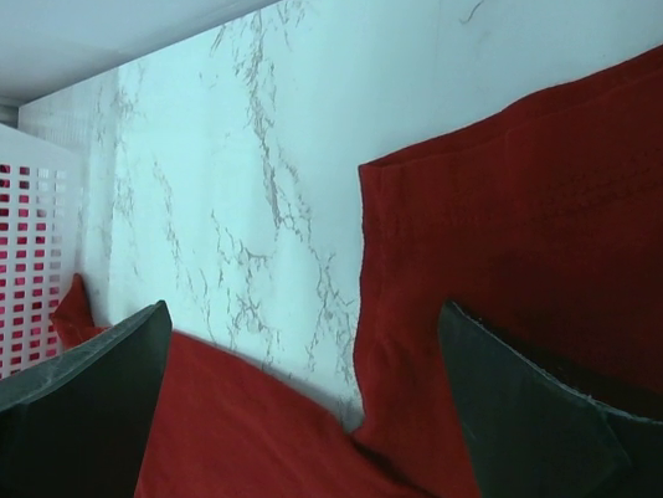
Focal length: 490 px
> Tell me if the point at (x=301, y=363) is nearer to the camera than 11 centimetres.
No
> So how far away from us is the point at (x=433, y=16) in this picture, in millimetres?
~159 millimetres
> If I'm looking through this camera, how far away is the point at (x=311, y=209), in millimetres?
~200 millimetres
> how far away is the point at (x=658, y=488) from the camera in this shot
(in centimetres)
~6.0 centimetres
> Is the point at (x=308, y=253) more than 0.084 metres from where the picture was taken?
Yes
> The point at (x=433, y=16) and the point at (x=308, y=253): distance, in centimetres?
~9.9 centimetres
